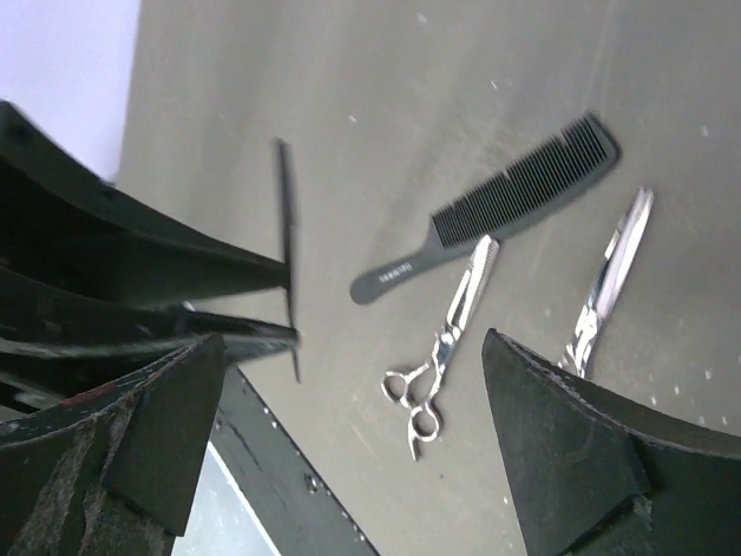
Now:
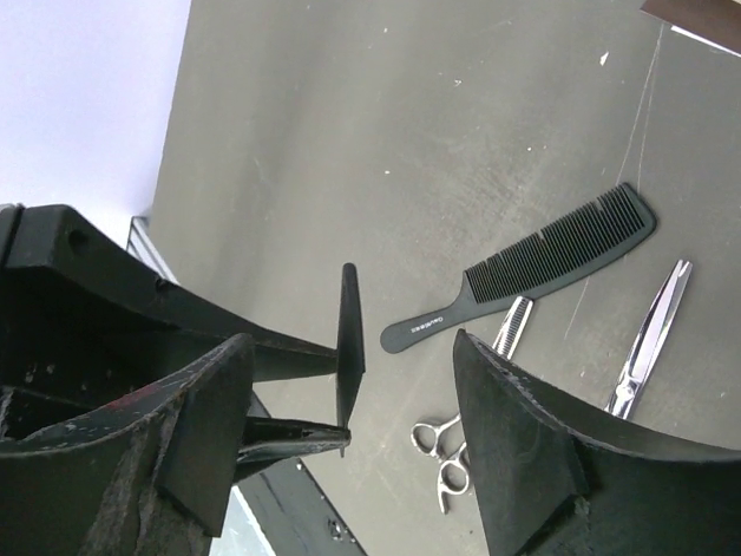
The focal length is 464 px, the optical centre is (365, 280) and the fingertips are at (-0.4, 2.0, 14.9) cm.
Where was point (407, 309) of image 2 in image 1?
[376, 259]
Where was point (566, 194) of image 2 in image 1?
[531, 129]
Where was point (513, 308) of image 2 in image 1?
[480, 251]
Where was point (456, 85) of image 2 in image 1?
[421, 23]
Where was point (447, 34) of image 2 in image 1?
out of view
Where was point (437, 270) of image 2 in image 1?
[404, 217]
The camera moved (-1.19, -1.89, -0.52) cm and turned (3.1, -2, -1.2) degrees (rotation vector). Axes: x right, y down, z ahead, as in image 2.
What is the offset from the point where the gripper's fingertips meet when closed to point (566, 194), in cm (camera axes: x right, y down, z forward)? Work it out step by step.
In image 1: (531, 129)
Lens distortion: small
Corrected for the turn = (531, 129) rotated by (-3.1, 2, 1.2) degrees = (550, 158)
Parallax in y = 158 − 194 = -36 px
Pixels from centre = 158 − 280 = -122 px
Depth = (focal length × move down − pixels from centre × move ahead) ÷ parallax = (464 × (-1.89) − (-122) × (-0.52)) ÷ (-36) = (-876.96 − 63.44) ÷ (-36) = -940.4 ÷ (-36) = 26.1 cm
Right of the camera = (x − centre x) × depth ÷ focal length = (566 − 365) × 26.1 ÷ 464 = 11.3 cm
Down from the camera = (y − centre y) × depth ÷ focal length = (194 − 280) × 26.1 ÷ 464 = -4.8 cm
From the fingertips = (right, down, depth) − fingertips = (11.3, -4.8, 26.1) − (-0.4, 2.0, 14.9) = (11.7, -6.8, 11.2) cm
Would closing now pinch that exact spot? no
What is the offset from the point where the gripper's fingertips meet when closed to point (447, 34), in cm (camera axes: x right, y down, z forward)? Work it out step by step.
In image 1: out of view, so can't triangulate
Estimated depth ≈ 31.0 cm
Right of the camera ≈ 5.5 cm
Down from the camera ≈ -16.6 cm
From the fingertips = (right, down, depth) − fingertips = (5.5, -16.6, 31.0) − (-0.4, 2.0, 14.9) = (5.9, -18.6, 16.1) cm
Would closing now pinch that exact spot? no
